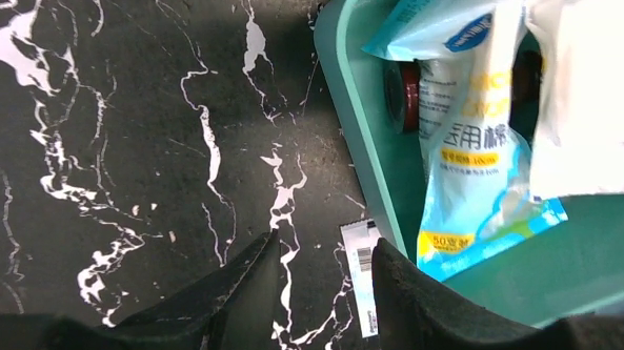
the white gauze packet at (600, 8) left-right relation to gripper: Right
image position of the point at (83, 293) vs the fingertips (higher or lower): Lower
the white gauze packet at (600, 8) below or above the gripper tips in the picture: Above
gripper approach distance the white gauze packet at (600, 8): 77 mm
